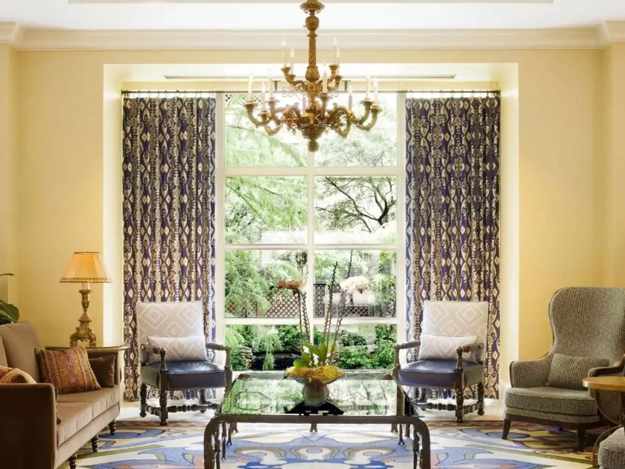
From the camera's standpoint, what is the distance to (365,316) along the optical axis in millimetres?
8682

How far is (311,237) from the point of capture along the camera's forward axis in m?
8.66

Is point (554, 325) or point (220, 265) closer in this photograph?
point (554, 325)

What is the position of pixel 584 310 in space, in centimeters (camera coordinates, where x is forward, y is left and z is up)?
(679, -210, -59)

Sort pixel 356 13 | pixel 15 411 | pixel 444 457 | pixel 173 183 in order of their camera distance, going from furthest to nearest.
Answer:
pixel 173 183 → pixel 356 13 → pixel 444 457 → pixel 15 411

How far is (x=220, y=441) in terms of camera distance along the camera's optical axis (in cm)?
597

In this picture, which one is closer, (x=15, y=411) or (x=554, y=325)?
(x=15, y=411)

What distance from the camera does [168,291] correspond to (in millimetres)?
8348

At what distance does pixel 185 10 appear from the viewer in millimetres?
7021

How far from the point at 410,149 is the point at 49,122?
3329mm

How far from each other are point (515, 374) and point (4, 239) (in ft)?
14.2

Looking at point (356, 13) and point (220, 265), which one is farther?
point (220, 265)

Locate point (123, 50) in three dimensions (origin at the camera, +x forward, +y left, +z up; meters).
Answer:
(7.77, 1.65, 1.61)

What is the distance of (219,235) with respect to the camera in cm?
864

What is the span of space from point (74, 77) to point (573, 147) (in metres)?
4.40

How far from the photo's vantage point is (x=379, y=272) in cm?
870

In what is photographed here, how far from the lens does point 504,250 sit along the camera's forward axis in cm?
825

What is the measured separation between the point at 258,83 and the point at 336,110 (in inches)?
120

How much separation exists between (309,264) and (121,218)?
186cm

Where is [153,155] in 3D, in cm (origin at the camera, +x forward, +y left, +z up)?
(839, 151, 75)

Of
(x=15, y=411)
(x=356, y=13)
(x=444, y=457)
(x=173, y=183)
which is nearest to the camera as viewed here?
(x=15, y=411)

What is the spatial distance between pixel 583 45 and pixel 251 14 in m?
2.87

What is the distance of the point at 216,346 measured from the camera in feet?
25.6
